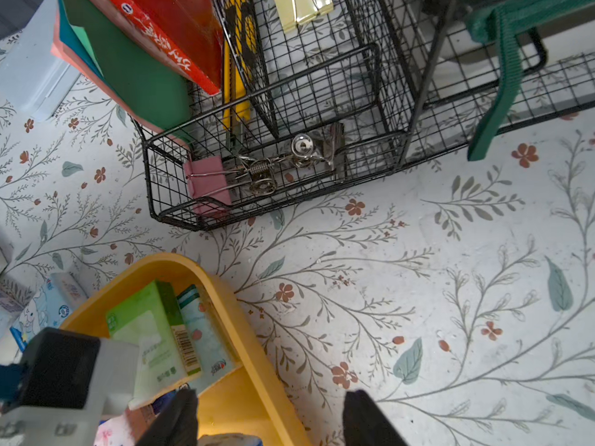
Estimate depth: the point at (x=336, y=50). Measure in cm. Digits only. 30
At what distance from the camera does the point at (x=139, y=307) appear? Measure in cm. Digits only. 23
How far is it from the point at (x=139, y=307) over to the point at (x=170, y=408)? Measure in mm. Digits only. 173
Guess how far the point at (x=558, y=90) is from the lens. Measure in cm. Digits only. 25
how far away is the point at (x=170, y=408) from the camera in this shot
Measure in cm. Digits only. 8
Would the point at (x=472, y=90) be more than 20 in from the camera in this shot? No.
